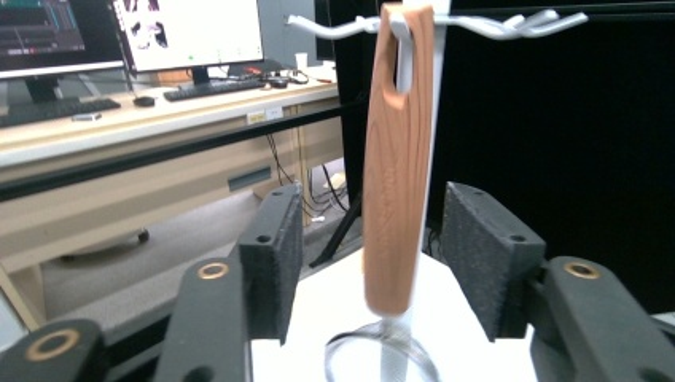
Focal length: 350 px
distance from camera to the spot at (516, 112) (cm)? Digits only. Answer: 107.6
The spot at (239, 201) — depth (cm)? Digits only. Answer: 217.7
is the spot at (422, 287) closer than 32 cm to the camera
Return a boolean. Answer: false
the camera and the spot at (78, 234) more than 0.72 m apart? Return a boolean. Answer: true
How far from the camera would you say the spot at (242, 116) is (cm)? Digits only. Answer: 142.5
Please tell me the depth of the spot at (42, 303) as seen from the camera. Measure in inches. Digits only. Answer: 54.5
